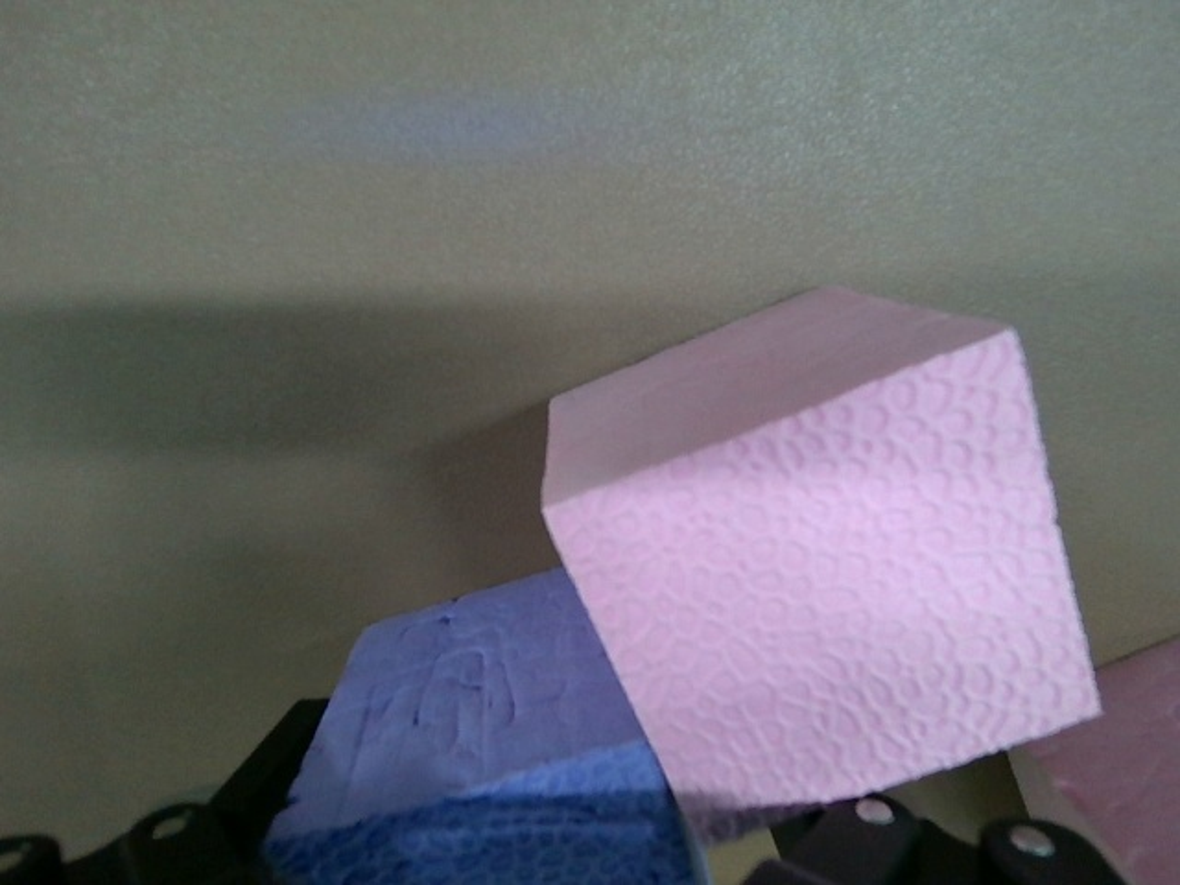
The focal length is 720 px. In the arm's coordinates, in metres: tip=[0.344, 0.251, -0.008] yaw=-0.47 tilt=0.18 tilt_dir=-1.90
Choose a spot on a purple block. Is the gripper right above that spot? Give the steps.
Purple block: at (480, 738)
Where the gripper would land: (547, 703)
Error right in the image ≈ -0.009 m
Error up in the image ≈ 0.028 m (measured in the arm's xy plane; from this camera angle, the point appears below the landing spot)
Image right, in the arm's axes = (cos(yaw), sin(yaw)) = (cos(-0.47), sin(-0.47)) = (0.892, -0.453)
Image up, in the arm's axes = (-sin(yaw), cos(yaw)) = (0.453, 0.892)
Move = error right × image right + error up × image up = -0.009 × (0.892, -0.453) + 0.028 × (0.453, 0.892) = (0.005, 0.029) m
Target = tip + move = (0.344, 0.251) + (0.005, 0.029) = (0.349, 0.280) m
Distance to move = √(0.005² + 0.029²) = 0.029 m
Lined up (within 0.02 m)? 0.029 ≥ 0.02, so no
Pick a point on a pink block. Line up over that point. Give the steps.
Pink block: at (830, 552)
Where the gripper would land: (547, 703)
Error right in the image ≈ 0.039 m
Error up in the image ≈ 0.065 m
Image right, in the arm's axes = (cos(yaw), sin(yaw)) = (cos(-0.47), sin(-0.47)) = (0.892, -0.453)
Image up, in the arm's axes = (-sin(yaw), cos(yaw)) = (0.453, 0.892)
Move = error right × image right + error up × image up = 0.039 × (0.892, -0.453) + 0.065 × (0.453, 0.892) = (0.064, 0.040) m
Target = tip + move = (0.344, 0.251) + (0.064, 0.040) = (0.408, 0.291) m
Distance to move = √(0.064² + 0.040²) = 0.075 m
Lined up before the move (within 0.02 m)? 0.075 ≥ 0.02, so no
